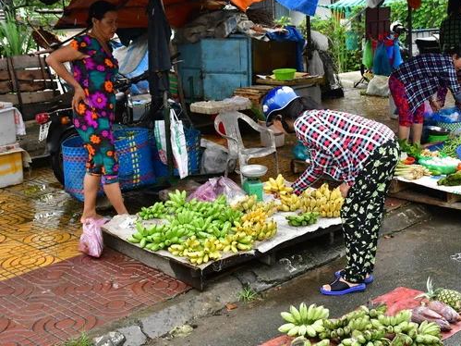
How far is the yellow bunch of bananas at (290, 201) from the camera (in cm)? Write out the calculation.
Edge pixels: (278, 204), (300, 204)
Real size ≈ 21.9 cm
Size in the image = 300 − 278 = 22 px
Focal length ≈ 590 px
Depth = focal length × real size ÷ size in the image = 590 × 21.9 ÷ 22 = 587.3 cm
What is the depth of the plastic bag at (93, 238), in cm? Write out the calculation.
Edge pixels: (92, 218), (90, 256)
Real size ≈ 34.2 cm
Size in the image = √((92 − 90)² + (256 − 218)²) = 38 px
Depth = focal length × real size ÷ size in the image = 590 × 34.2 ÷ 38 = 531.0 cm
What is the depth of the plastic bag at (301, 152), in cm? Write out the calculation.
Edge pixels: (300, 142), (300, 160)
Real size ≈ 22.9 cm
Size in the image = 160 − 142 = 18 px
Depth = focal length × real size ÷ size in the image = 590 × 22.9 ÷ 18 = 750.6 cm
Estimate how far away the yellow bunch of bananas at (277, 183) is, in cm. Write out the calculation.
Edge pixels: (263, 184), (291, 184)
Real size ≈ 29.7 cm
Size in the image = 291 − 263 = 28 px
Depth = focal length × real size ÷ size in the image = 590 × 29.7 ÷ 28 = 625.8 cm
